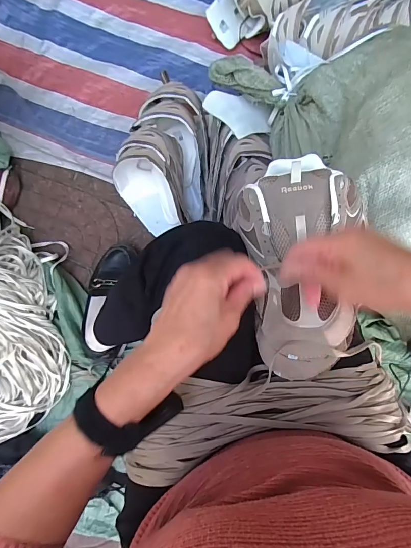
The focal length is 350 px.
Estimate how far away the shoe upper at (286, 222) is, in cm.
39.6
